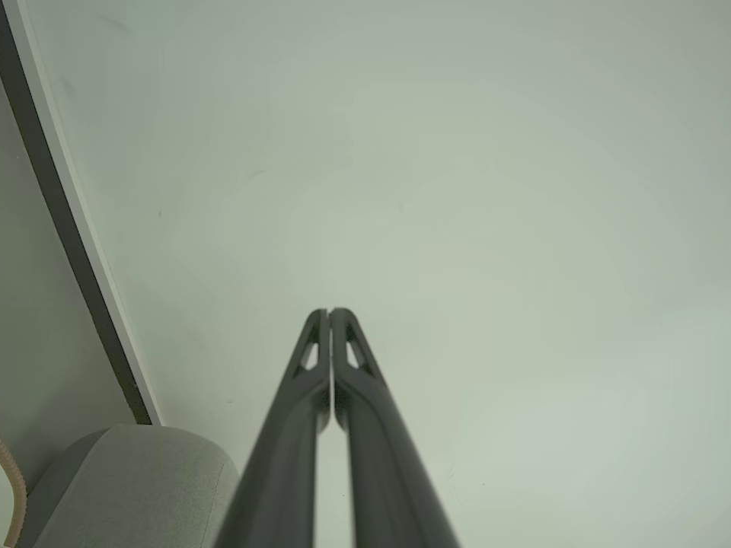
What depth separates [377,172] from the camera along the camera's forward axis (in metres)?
0.62

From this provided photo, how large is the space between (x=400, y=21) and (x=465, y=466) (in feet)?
3.47

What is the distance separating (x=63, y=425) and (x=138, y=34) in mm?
694

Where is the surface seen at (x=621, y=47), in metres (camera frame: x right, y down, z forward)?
(0.356, -0.316, 0.555)

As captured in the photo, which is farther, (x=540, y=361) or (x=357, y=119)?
(x=540, y=361)

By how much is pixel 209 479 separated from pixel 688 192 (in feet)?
3.06

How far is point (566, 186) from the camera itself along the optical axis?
655 millimetres

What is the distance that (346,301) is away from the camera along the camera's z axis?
740mm

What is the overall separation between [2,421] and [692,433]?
1.53m

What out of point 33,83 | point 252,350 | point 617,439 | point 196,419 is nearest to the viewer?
point 33,83

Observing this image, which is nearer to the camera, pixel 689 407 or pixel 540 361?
pixel 540 361

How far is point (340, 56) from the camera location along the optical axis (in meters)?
0.53

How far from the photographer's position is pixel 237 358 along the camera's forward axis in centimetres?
80.0

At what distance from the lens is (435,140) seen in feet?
1.98

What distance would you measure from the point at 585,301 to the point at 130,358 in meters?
0.97

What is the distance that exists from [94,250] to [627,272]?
3.282ft

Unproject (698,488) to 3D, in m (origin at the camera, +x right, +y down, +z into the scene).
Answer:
(1.032, 0.664, 1.180)

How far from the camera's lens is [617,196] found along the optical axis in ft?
2.19

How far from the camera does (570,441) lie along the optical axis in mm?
1017

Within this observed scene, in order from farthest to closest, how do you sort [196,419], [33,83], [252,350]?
[196,419], [252,350], [33,83]

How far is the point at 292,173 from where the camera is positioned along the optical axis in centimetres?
60.7

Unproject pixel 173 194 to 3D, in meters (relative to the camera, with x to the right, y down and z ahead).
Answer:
(-0.326, -0.137, 0.606)
